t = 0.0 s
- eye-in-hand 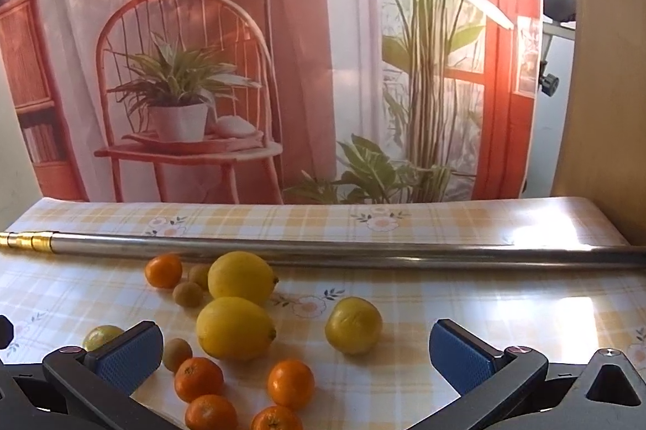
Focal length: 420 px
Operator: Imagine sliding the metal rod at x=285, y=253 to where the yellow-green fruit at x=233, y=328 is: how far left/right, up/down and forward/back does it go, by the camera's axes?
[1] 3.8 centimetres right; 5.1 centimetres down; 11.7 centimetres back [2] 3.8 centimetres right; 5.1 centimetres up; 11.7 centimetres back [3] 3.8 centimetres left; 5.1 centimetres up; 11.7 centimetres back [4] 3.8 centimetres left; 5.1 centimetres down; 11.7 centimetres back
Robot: 4
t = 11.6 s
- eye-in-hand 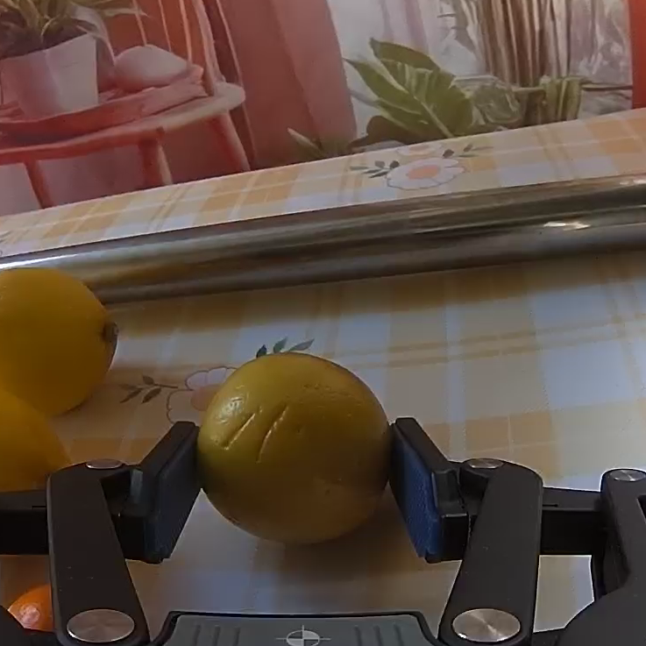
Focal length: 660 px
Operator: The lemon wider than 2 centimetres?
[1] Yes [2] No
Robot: 1
